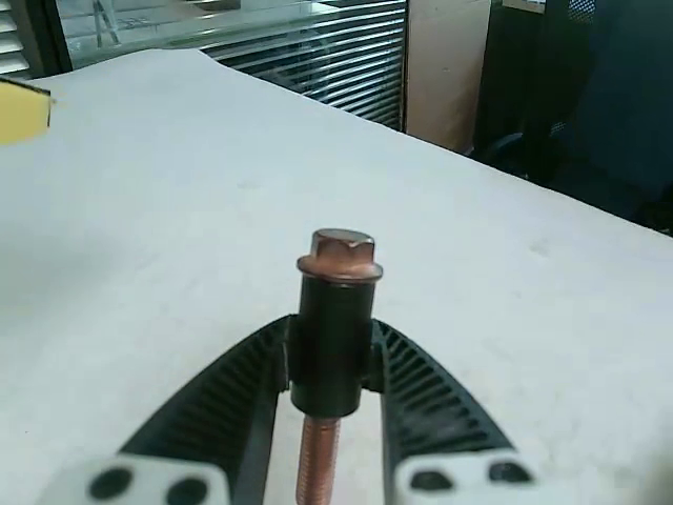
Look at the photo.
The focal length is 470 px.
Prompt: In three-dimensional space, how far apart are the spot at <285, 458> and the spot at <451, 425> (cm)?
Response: 16.7

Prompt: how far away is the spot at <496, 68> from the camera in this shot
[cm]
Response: 154.2

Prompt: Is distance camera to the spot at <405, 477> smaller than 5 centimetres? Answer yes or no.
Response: no

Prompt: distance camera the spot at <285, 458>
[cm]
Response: 23.4

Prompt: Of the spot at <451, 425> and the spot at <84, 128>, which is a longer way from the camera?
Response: spot at <84, 128>

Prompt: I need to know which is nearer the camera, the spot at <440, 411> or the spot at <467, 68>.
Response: spot at <440, 411>

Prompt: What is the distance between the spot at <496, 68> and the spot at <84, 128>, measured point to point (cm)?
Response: 135.7

